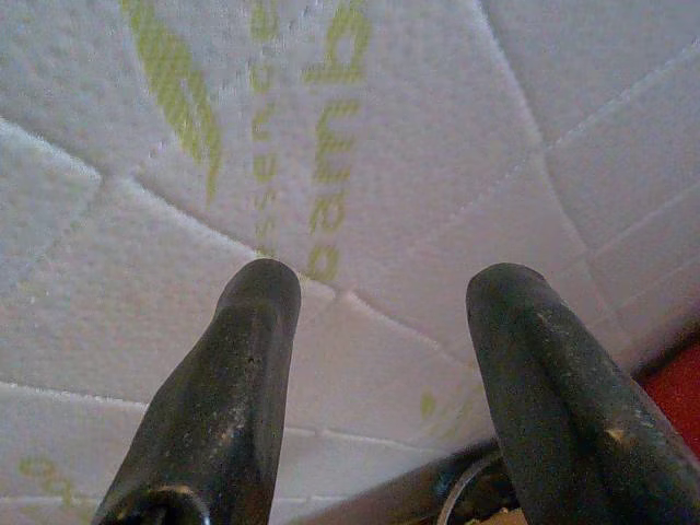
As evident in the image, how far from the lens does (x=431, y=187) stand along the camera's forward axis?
0.167m

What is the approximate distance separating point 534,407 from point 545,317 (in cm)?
1.5

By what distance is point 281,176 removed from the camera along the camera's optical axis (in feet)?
0.475

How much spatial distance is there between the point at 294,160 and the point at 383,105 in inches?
1.28

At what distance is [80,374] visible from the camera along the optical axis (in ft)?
0.608

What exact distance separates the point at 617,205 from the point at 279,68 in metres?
0.174

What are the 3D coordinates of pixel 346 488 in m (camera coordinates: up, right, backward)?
(-0.200, -0.004, -0.400)

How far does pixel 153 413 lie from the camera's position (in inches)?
2.44

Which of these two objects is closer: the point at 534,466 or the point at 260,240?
the point at 534,466

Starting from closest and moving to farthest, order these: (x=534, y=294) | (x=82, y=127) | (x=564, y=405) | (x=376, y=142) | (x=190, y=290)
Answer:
1. (x=564, y=405)
2. (x=534, y=294)
3. (x=82, y=127)
4. (x=376, y=142)
5. (x=190, y=290)

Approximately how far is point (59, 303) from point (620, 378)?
16.8cm

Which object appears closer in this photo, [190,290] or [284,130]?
[284,130]

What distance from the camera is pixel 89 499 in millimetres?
268

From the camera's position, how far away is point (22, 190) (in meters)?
0.122

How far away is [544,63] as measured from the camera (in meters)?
0.143

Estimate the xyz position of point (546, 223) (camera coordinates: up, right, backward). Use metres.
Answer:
(0.020, 0.090, -0.204)

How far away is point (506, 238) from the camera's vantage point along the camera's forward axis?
0.203m

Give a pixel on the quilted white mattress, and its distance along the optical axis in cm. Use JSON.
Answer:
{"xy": [438, 142], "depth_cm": 15.3}
